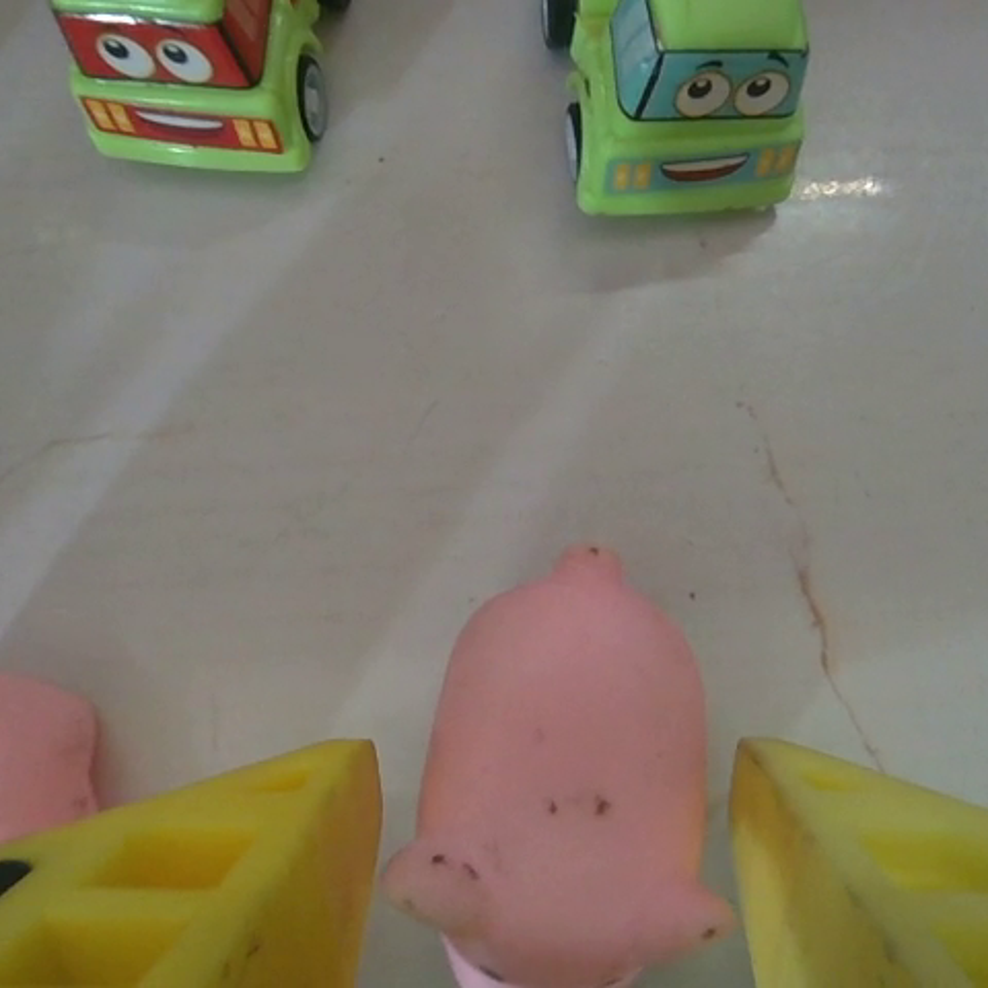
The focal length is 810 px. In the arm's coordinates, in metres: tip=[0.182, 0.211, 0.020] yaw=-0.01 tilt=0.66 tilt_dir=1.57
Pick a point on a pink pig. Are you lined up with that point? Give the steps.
Pink pig: pixel (554, 855)
Going straight down, the gripper lands at: (559, 783)
Error right in the picture ≈ -0.001 m
Error up in the picture ≈ -0.004 m
Picture right, in the arm's axes = (cos(yaw), sin(yaw)) = (cos(-0.01), sin(-0.01)) = (1.000, -0.010)
Picture up, in the arm's axes = (-sin(yaw), cos(yaw)) = (0.010, 1.000)
Move = error right × picture right + error up × picture up = -0.001 × (1.000, -0.010) + (-0.004) × (0.010, 1.000) = (-0.001, -0.004) m
Target = tip + move = (0.182, 0.211) + (-0.001, -0.004) = (0.181, 0.207) m
Length of the move = √((-0.001)² + (-0.004)²) = 0.004 m
Lined up (within 0.02 m)? 0.004 < 0.02, so yes
